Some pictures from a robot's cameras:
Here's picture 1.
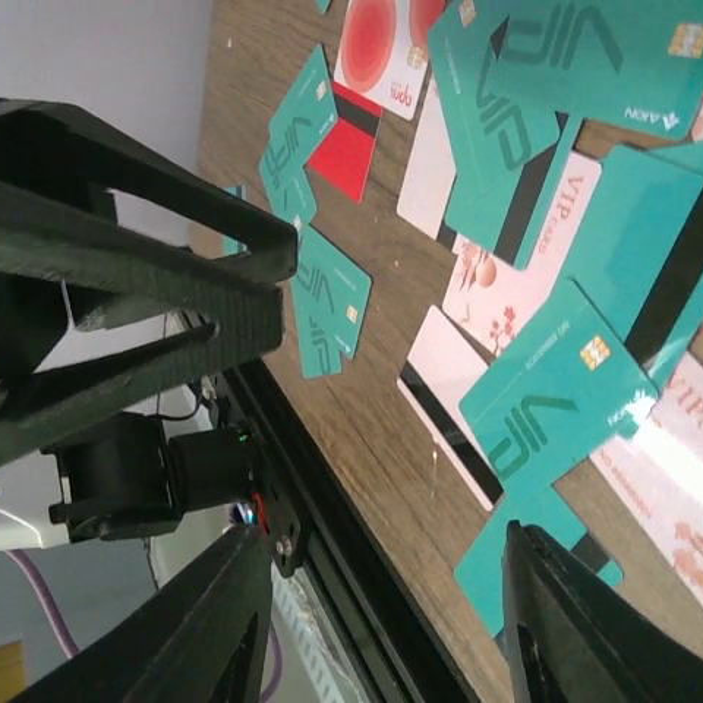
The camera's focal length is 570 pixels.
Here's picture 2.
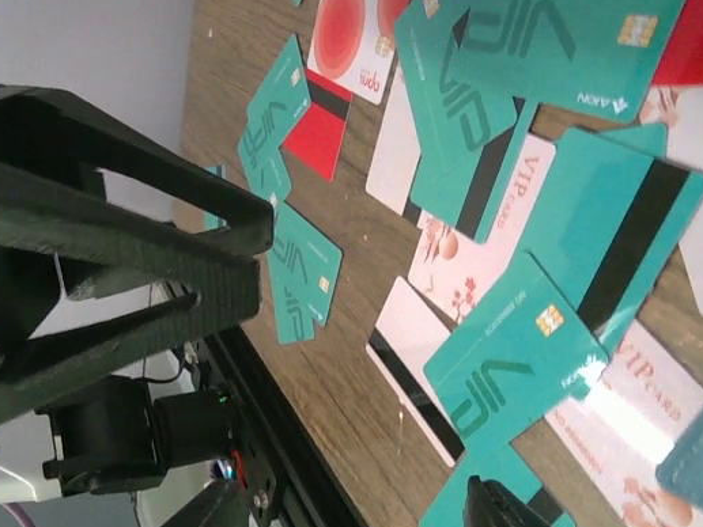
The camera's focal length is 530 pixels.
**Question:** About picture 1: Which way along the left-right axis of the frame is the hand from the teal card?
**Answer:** left

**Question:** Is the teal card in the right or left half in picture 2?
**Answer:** right

